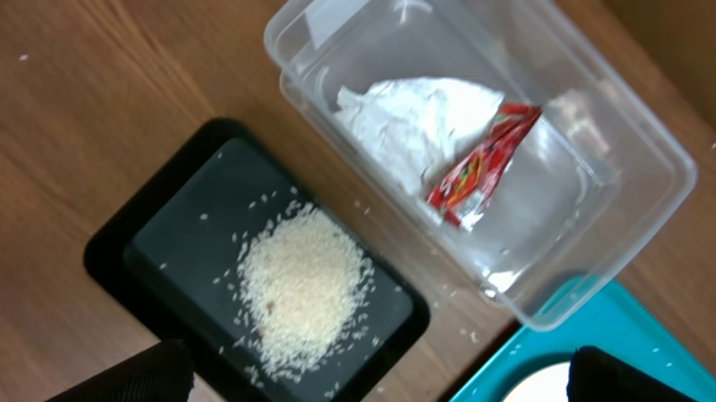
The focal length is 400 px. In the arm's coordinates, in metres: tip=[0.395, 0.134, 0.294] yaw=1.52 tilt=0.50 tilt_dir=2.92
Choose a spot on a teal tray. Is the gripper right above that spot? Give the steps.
Teal tray: pixel (612, 324)
Where the gripper would land: (352, 265)
Offset right in the picture ~ 0.268 m
Offset up in the picture ~ -0.059 m
Picture right, in the arm's axes = (cos(yaw), sin(yaw)) = (cos(1.52), sin(1.52)) = (0.051, 0.999)
Picture up, in the arm's axes = (-sin(yaw), cos(yaw)) = (-0.999, 0.051)
Move = offset right * picture right + offset up * picture up = 0.268 * (0.051, 0.999) + (-0.059) * (-0.999, 0.051) = (0.073, 0.265) m
Goal = tip + move = (0.395, 0.134) + (0.073, 0.265) = (0.468, 0.399) m
Distance to move = sqrt(0.073**2 + 0.265**2) = 0.275 m
Lined up (within 0.02 m)? 0.275 >= 0.02, so no
